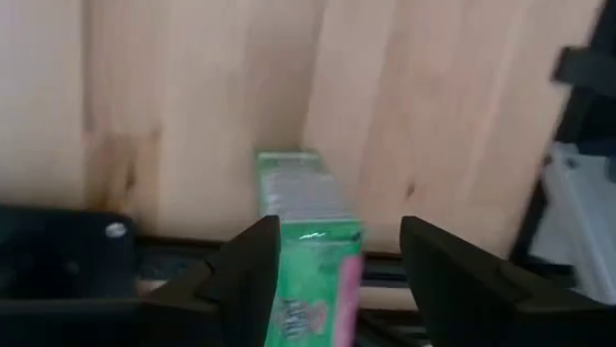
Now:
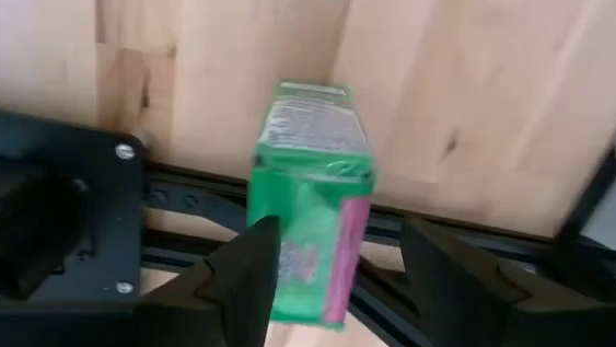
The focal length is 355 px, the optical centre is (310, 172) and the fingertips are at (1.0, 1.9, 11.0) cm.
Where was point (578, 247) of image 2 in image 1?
[529, 265]
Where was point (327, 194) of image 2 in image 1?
[322, 256]
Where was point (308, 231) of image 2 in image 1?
[313, 290]
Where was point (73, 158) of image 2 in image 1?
[64, 242]
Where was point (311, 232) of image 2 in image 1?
[316, 291]
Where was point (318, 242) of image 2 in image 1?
[323, 299]
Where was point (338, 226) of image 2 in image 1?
[338, 283]
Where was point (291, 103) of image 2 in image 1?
[278, 177]
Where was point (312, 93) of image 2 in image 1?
[290, 162]
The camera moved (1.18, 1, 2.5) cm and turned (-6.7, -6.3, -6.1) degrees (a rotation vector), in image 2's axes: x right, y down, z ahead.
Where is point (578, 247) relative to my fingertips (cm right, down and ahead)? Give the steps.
Same point in image 1: (529, 265)
Lens distortion: small
Without the rotation = (529, 265) rotated by (6.7, 6.3, 6.1) degrees = (570, 253)
Shift in x = 570 - 578 = -8 px, too small to triangulate
Depth by eye ≈ 25.4 cm
Right of the camera ≈ 19.4 cm
Down from the camera ≈ 5.4 cm
From the fingertips = (right, down, depth) - fingertips = (19.4, 5.4, 25.4) - (1.0, 1.9, 11.0) = (18.4, 3.5, 14.4) cm
Is that point where the fingertips would close? no
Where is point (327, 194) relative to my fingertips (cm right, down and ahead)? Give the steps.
Same point in image 1: (322, 256)
Lens distortion: small
Without the rotation = (322, 256) rotated by (6.7, 6.3, 6.1) degrees = (354, 217)
Shift in x = 354 - 327 = 27 px
Pixels from centre = 354 - 310 = 44 px
Depth = (focal length × move right - pixels from centre × move ahead) / shift = (355 × 1.18 - 44 × 2.5) / 27 = (418.9 - 110) / 27 = 308.9 / 27 = 11.4 cm
Right of the camera = (x - centre x) × depth / focal length = (327 - 310) × 11.4 / 355 = 0.5 cm
Down from the camera = (y - centre y) × depth / focal length = (194 - 172) × 11.4 / 355 = 0.7 cm
From the fingertips = (right, down, depth) - fingertips = (0.5, 0.7, 11.4) - (1.0, 1.9, 11.0) = (-0.5, -1.2, 0.4) cm
Is that point where the fingertips would close? maybe
